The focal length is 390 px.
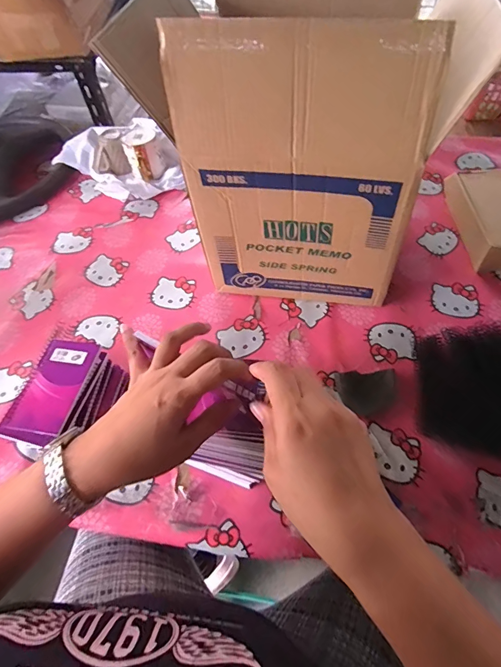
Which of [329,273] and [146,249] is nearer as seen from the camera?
[329,273]

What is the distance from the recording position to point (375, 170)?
438mm

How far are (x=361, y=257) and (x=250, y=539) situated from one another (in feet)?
1.363

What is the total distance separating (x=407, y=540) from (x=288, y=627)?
0.359 metres

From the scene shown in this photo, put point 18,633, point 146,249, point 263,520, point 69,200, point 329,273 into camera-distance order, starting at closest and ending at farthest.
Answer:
point 18,633 < point 263,520 < point 329,273 < point 146,249 < point 69,200

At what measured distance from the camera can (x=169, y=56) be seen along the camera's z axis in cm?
38.5

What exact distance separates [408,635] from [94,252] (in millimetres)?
780

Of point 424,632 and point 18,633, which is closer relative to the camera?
point 424,632

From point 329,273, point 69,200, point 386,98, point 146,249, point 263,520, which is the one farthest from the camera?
point 69,200

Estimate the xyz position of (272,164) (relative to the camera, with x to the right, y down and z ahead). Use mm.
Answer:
(28, -214, 464)

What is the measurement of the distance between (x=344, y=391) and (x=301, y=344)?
0.113 m

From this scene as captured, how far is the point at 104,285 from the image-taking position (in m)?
0.756

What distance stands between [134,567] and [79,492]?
0.329 meters

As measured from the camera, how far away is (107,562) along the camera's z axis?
0.573 metres

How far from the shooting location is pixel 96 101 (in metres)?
0.993

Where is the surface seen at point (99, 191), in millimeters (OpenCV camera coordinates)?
(-350, -335, 892)

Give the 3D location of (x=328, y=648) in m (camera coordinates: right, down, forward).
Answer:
(0.093, 0.364, 0.487)

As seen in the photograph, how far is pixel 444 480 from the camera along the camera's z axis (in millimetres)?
527

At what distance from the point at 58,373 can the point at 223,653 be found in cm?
41.8

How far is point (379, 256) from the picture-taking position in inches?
21.95

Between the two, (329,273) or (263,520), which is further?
(329,273)

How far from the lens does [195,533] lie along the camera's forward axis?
1.752 feet

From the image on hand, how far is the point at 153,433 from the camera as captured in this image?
0.307 metres
